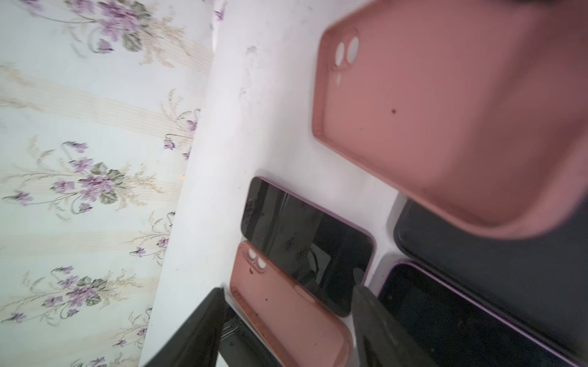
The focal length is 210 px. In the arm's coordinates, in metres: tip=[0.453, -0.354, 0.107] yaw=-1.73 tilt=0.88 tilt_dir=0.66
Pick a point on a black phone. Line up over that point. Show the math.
Black phone: at (305, 242)
Spot straight below the gripper: (364, 257)
Error right in the image: about -0.056 m
Error up in the image: about 0.005 m
Image right, in the arm's axes = (cos(yaw), sin(yaw)) = (cos(-1.73), sin(-1.73)) = (-0.159, -0.987)
Image up, in the arm's axes = (-sin(yaw), cos(yaw)) = (0.987, -0.159)
Move = error right * image right + error up * image up = -0.056 * (-0.159, -0.987) + 0.005 * (0.987, -0.159) = (0.014, 0.054) m
New position = tip + move = (0.453, -0.354) + (0.014, 0.054) = (0.467, -0.300) m
Distance to move = sqrt(0.014^2 + 0.054^2) = 0.056 m
Lined up already (within 0.02 m)? 0.056 >= 0.02, so no
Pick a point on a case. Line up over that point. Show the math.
Case: at (446, 121)
Spot straight below the gripper: (364, 257)
Error right in the image: about 0.060 m
Error up in the image: about 0.068 m
Image right, in the arm's axes = (cos(yaw), sin(yaw)) = (cos(-1.73), sin(-1.73)) = (-0.159, -0.987)
Image up, in the arm's axes = (-sin(yaw), cos(yaw)) = (0.987, -0.159)
Move = error right * image right + error up * image up = 0.060 * (-0.159, -0.987) + 0.068 * (0.987, -0.159) = (0.058, -0.070) m
New position = tip + move = (0.453, -0.354) + (0.058, -0.070) = (0.511, -0.424) m
Distance to move = sqrt(0.058^2 + (-0.070)^2) = 0.091 m
Lined up already (within 0.02 m)? 0.091 >= 0.02, so no
